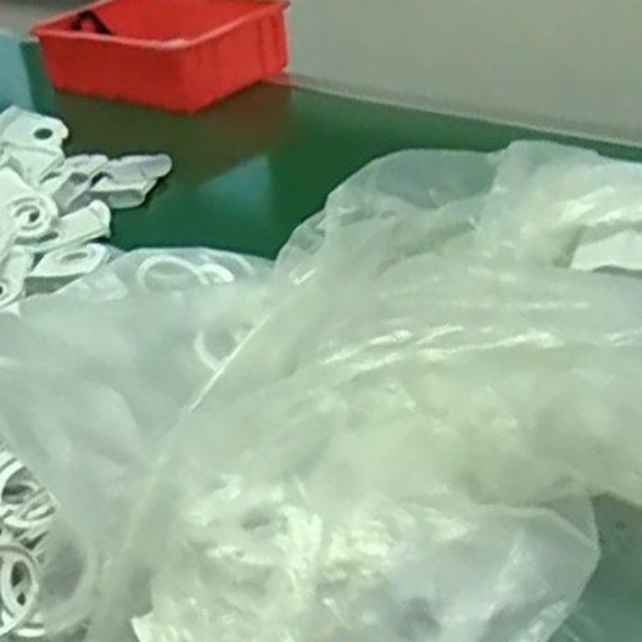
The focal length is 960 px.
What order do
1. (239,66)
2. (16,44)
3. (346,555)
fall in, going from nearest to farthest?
(346,555) → (239,66) → (16,44)

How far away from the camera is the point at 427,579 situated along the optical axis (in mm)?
413

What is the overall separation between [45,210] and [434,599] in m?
0.595

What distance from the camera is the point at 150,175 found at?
37.53 inches

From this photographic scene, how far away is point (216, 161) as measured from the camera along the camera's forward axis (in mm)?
1262

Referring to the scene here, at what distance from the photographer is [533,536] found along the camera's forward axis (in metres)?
0.438

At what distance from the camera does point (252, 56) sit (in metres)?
1.208

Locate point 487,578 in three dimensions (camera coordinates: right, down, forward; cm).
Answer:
(7.0, 10.9, 42.1)

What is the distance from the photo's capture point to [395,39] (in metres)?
2.084

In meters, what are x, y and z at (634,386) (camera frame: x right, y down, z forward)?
(0.135, 0.028, 0.432)

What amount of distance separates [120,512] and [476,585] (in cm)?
16.5

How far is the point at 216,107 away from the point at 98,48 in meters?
0.170

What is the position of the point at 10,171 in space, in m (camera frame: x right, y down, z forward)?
(-0.297, -0.143, 0.899)

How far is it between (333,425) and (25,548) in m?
0.171

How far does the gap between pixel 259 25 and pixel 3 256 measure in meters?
0.534

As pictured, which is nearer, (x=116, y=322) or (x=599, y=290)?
(x=599, y=290)

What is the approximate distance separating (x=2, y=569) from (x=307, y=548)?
0.557 feet

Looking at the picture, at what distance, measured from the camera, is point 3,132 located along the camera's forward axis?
1087mm

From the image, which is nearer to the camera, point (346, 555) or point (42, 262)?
point (346, 555)

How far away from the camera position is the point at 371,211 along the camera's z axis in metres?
0.616

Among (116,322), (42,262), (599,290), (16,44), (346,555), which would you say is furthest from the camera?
(16,44)

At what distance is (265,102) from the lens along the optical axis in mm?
1267

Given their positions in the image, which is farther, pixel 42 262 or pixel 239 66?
pixel 239 66
